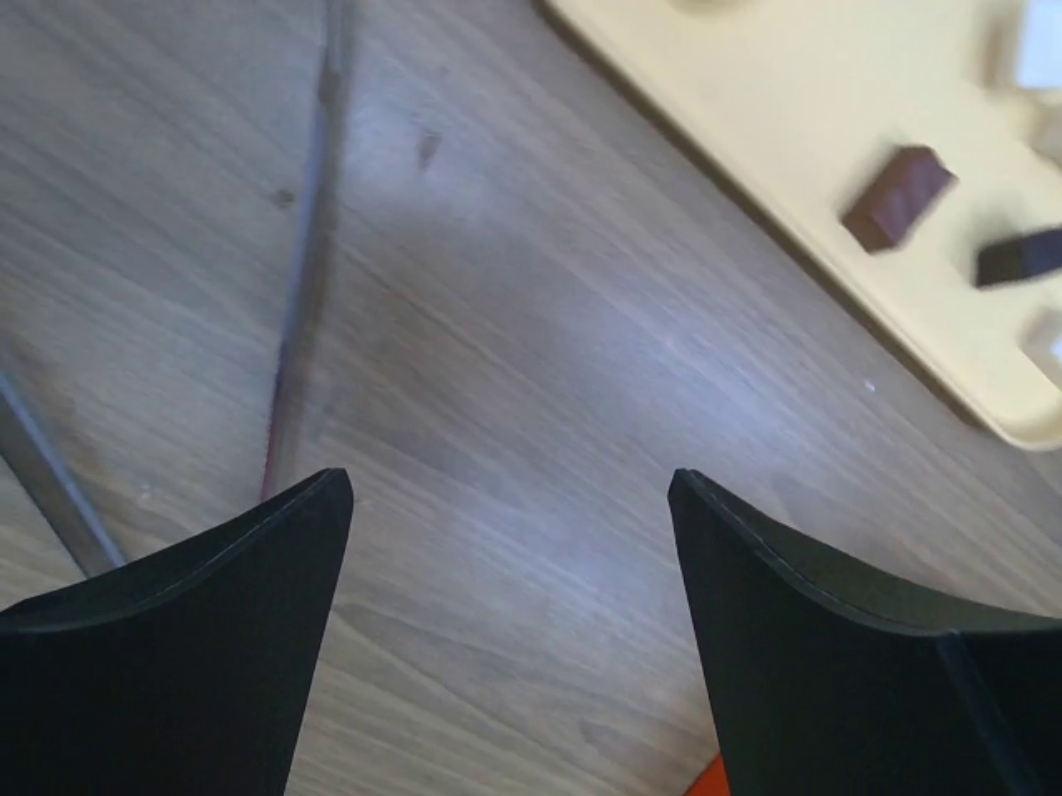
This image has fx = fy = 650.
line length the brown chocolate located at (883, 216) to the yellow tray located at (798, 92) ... 5.3 cm
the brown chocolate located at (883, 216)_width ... 2.1 cm
